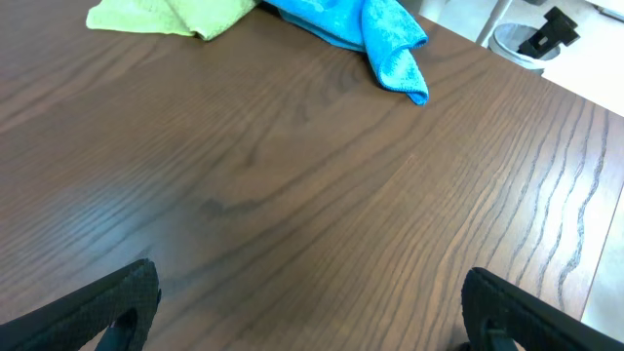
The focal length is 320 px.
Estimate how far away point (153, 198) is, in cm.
25.1
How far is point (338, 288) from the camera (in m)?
0.226
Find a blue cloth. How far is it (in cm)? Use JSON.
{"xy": [371, 27], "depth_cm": 34.5}
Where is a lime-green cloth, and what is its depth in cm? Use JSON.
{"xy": [185, 18], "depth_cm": 35.7}
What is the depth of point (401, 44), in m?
0.334
